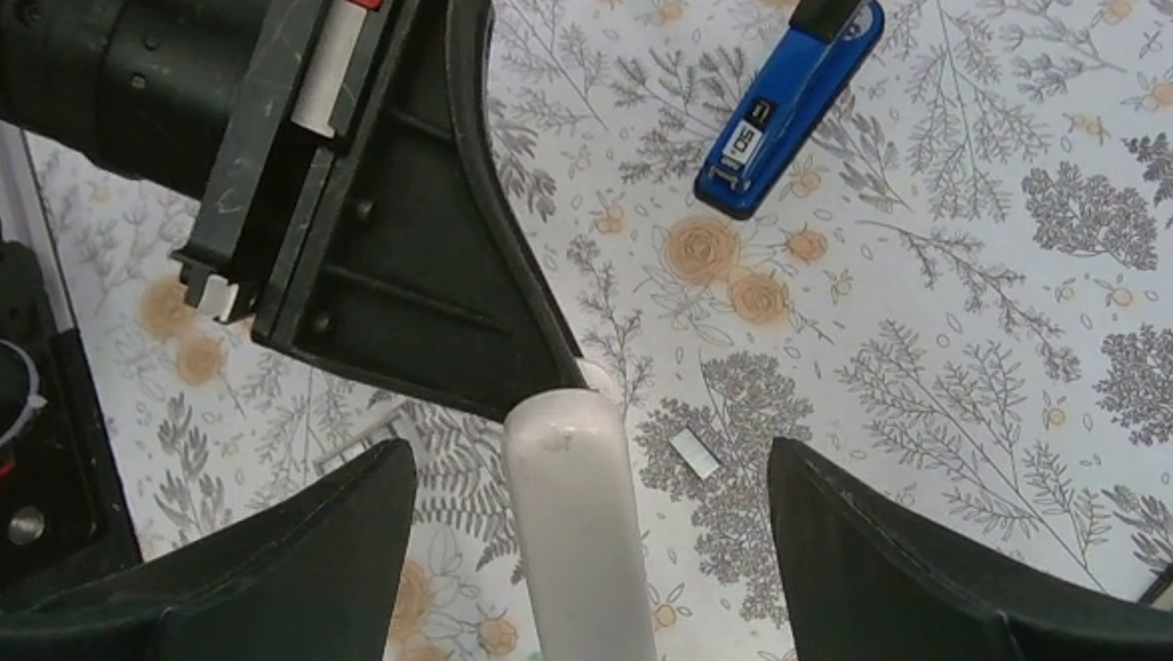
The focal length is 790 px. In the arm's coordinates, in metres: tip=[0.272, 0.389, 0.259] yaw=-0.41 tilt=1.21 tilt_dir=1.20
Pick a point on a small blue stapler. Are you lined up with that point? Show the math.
Small blue stapler: pixel (833, 27)
Going straight down, the gripper lands at: (605, 484)
Gap right in the picture ≈ 0.099 m
Gap up in the picture ≈ 0.254 m
Picture right, in the arm's axes = (cos(yaw), sin(yaw)) = (cos(-0.41), sin(-0.41)) = (0.917, -0.399)
Picture up, in the arm's axes = (-sin(yaw), cos(yaw)) = (0.399, 0.917)
Move = gap right * picture right + gap up * picture up = 0.099 * (0.917, -0.399) + 0.254 * (0.399, 0.917) = (0.192, 0.193) m
Goal = tip + move = (0.272, 0.389) + (0.192, 0.193) = (0.464, 0.582) m
Distance to move = sqrt(0.192^2 + 0.193^2) = 0.272 m
Lined up (within 0.02 m)? 0.272 >= 0.02, so no
